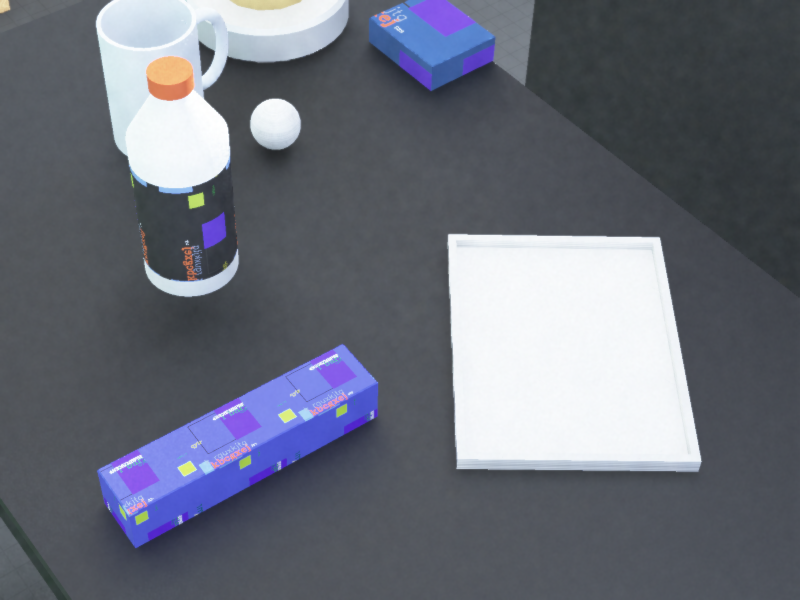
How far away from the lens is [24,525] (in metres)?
0.883

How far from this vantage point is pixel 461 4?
9.317 feet

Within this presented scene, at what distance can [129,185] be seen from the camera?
1.098 m

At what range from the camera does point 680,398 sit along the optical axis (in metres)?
0.955

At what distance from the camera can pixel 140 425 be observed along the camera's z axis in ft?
3.081

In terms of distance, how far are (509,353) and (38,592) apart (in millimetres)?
1132

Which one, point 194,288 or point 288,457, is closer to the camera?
point 288,457

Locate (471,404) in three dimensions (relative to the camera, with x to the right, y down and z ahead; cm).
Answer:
(4.8, 7.1, 95.5)

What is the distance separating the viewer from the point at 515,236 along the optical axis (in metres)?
1.055

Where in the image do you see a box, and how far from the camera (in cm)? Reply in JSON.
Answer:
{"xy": [431, 40], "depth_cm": 119.1}

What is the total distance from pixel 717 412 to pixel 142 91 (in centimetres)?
48.2

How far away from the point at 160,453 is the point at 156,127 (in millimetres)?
213

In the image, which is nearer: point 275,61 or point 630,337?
point 630,337

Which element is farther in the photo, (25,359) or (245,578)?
(25,359)

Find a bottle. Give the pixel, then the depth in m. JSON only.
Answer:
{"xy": [182, 184], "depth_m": 0.940}

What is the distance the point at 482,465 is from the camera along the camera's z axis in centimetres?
91.9

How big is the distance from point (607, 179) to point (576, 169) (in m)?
0.026

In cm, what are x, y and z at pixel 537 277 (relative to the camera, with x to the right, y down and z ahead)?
(10.1, -1.7, 103.7)

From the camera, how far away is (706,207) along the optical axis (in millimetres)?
1612
